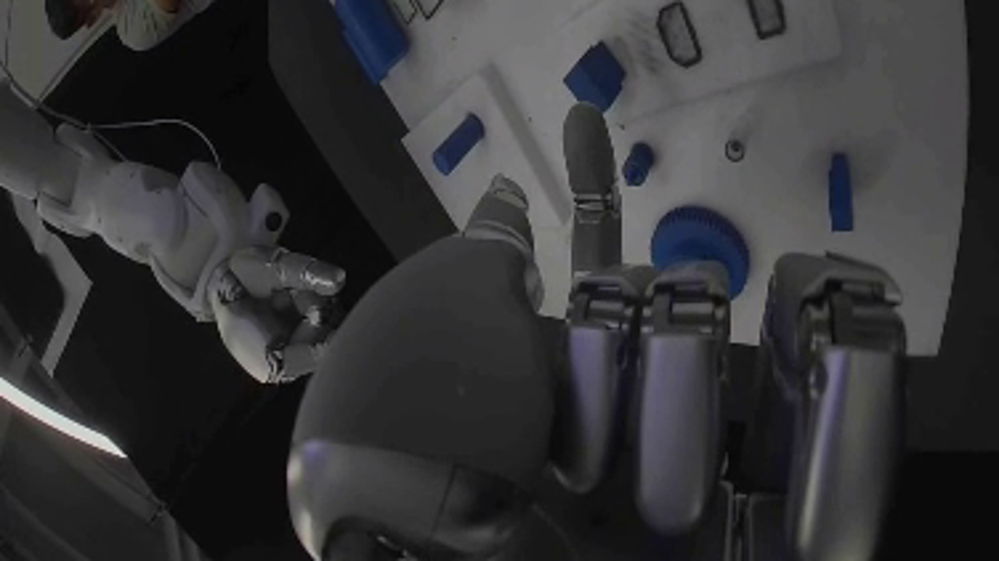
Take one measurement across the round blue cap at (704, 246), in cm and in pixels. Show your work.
Real size ≈ 5.6 cm
Opposite edges: (658, 227), (746, 263)
Size in pixels = √((746 - 658)² + (263 - 227)²) = 95 px
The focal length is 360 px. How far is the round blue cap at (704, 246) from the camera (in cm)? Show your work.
Depth = focal length × real size / size in pixels = 360 × 5.6 / 95 = 21.2 cm
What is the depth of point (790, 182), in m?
0.155
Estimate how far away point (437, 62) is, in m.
0.258
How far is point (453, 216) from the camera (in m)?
0.366
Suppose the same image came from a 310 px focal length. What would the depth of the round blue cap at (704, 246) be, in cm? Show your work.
Depth = focal length × real size / size in pixels = 310 × 5.6 / 95 = 18.3 cm
